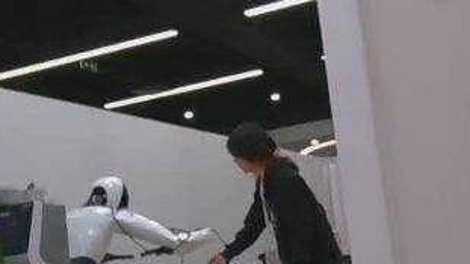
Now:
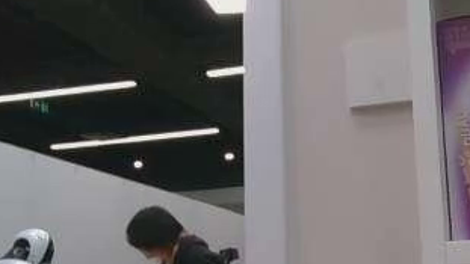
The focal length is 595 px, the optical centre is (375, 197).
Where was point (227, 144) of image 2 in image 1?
[274, 83]
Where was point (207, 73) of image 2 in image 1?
[246, 12]
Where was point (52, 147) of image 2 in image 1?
[106, 106]
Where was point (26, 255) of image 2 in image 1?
[104, 202]
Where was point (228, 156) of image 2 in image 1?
[275, 96]
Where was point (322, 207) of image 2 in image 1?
[406, 82]
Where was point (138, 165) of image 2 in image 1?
[188, 115]
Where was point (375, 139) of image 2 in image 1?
[452, 7]
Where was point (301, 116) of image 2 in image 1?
out of view
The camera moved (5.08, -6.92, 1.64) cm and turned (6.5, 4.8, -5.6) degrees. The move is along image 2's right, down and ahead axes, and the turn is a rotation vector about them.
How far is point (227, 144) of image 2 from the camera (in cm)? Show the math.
In image 1: (274, 83)
Lens distortion: small
Without the rotation = (274, 83) rotated by (-6.5, -4.8, 5.6) degrees = (232, 139)
Parallax in x = 232 - 227 = 5 px, too small to triangulate
Estimated depth ≈ 663.2 cm
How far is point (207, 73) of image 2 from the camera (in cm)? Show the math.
In image 1: (246, 12)
Lens distortion: small
Without the rotation = (246, 12) rotated by (-6.5, -4.8, 5.6) degrees = (213, 67)
Parallax in x = 213 - 207 = 6 px, too small to triangulate
Estimated depth ≈ 603.9 cm
